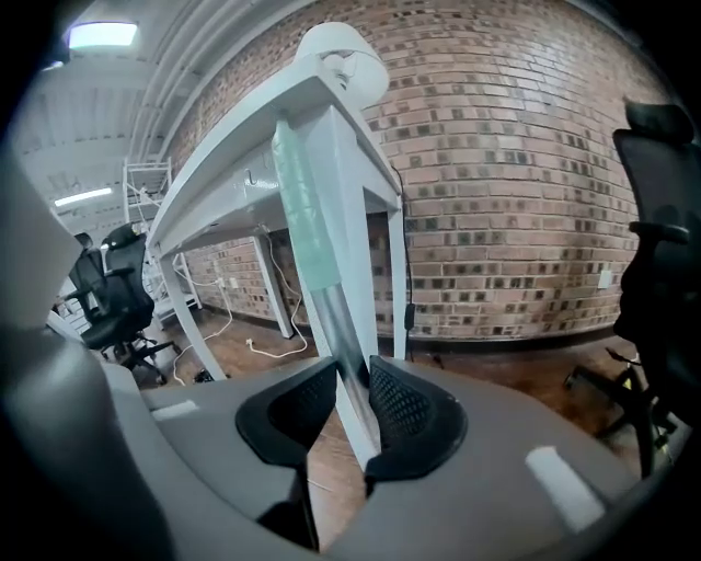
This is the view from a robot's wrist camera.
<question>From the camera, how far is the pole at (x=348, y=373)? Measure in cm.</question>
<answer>About 8.5 cm.</answer>
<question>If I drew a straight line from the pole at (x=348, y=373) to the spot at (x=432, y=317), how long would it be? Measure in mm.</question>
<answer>About 723 mm.</answer>
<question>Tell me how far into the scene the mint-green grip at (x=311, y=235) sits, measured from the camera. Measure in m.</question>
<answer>About 0.076 m.</answer>
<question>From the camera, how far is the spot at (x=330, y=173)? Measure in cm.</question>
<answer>About 9.6 cm.</answer>
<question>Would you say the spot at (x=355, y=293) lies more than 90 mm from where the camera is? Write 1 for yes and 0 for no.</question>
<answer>1</answer>
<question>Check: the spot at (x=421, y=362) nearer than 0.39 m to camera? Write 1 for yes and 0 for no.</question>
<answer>0</answer>
